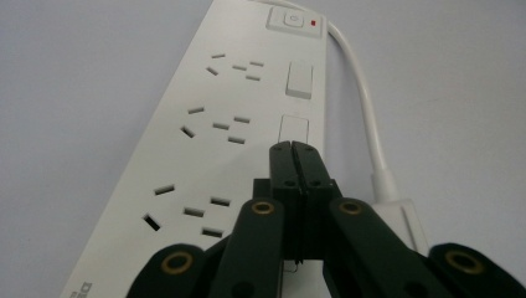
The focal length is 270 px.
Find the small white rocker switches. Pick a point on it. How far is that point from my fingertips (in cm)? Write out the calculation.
Where the fingertips would meet: at (286, 167), depth ~ 11.4 cm
Small white rocker switches: at (298, 78), depth ~ 15.5 cm
Forward = object depth - fingertip depth = 15.5 - 11.4 = 4.1 cm
Right of the fingertips ~ 1.1 cm
Down from the fingertips ~ -4.8 cm
Distance = sqrt(forward**2 + right**2 + down**2) = sqrt(4.1**2 + 1.1**2 + (-4.8)**2) = 6.4 cm
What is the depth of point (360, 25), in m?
0.241
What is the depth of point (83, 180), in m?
0.134
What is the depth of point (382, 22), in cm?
24.8
